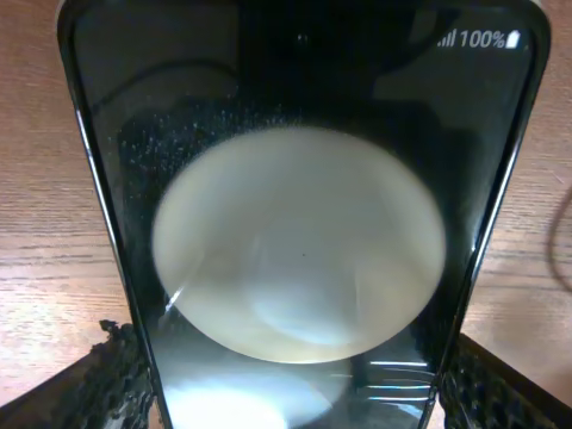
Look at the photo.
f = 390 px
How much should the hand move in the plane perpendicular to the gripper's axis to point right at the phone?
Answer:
right: 17 mm, then up: 65 mm
